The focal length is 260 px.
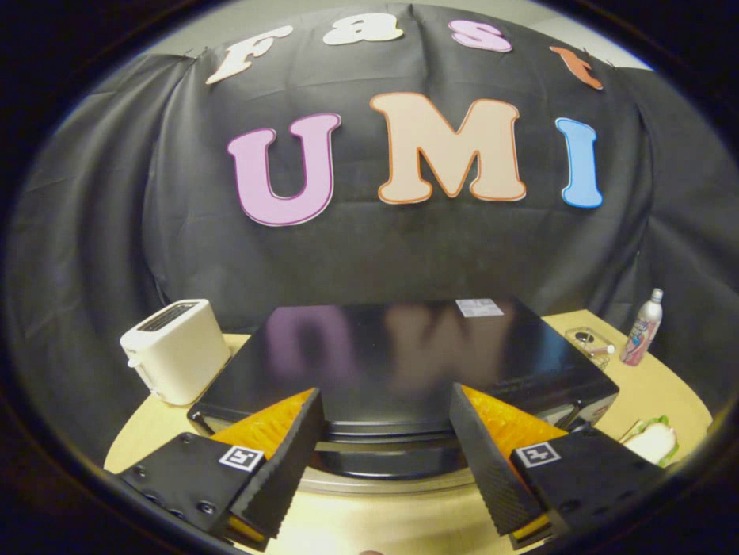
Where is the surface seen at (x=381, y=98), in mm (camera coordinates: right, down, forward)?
(14, -443, 430)

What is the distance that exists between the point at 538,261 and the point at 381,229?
39.8cm

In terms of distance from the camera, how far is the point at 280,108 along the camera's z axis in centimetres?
46.8

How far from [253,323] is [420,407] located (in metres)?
0.62

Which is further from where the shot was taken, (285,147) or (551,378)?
(285,147)

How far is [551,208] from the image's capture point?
0.50 meters

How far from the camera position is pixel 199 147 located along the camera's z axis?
0.51m

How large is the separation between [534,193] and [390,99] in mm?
407

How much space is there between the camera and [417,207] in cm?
52.0

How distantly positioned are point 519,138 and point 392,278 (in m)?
0.50

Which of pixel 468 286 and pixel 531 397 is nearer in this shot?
pixel 531 397

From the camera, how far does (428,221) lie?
531 millimetres

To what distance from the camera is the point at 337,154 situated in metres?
0.49

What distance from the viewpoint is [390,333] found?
0.787 ft

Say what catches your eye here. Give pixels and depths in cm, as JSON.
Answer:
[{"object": "toaster oven", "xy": [402, 368], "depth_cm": 18.4}]

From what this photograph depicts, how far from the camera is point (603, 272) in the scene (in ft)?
1.78

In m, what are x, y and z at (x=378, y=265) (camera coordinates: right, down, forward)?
(0.019, -0.031, 0.574)

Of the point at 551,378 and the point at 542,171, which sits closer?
the point at 551,378
